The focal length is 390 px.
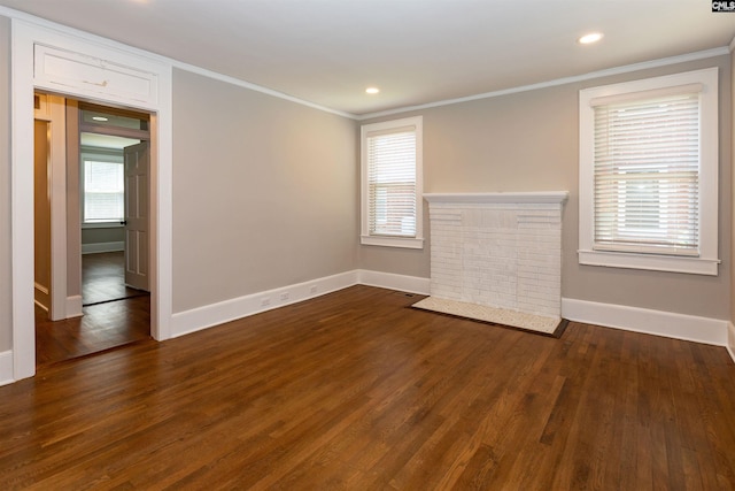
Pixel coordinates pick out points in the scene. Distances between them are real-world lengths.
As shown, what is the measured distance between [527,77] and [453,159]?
1279 millimetres

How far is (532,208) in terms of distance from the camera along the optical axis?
434cm

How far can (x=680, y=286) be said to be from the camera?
11.9ft

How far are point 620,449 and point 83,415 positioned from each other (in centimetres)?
301

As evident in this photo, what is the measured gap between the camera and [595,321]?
4.07m

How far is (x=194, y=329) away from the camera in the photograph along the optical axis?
3.84 m

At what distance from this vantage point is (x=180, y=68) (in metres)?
3.66

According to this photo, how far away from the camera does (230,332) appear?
381 centimetres

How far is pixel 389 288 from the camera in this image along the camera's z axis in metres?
5.72

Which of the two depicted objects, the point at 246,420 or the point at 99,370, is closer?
the point at 246,420

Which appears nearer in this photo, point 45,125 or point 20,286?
point 20,286

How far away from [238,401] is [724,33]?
4541mm

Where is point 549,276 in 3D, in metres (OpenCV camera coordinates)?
(2.01, 0.34, 4.27)

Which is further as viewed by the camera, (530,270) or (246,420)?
(530,270)

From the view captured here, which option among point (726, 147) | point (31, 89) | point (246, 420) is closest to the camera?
point (246, 420)

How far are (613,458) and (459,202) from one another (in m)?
3.35

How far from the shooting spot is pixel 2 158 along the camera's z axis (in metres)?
2.68

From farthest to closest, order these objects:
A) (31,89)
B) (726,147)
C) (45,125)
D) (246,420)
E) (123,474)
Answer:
(45,125) > (726,147) > (31,89) > (246,420) > (123,474)

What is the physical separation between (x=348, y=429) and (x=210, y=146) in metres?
3.07

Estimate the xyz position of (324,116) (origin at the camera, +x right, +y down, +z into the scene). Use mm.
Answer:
(-589, -1758, 5293)

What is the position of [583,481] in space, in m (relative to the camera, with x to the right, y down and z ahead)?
(0.99, 1.08, 1.77)

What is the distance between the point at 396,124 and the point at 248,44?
8.67ft

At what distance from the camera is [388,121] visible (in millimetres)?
5547
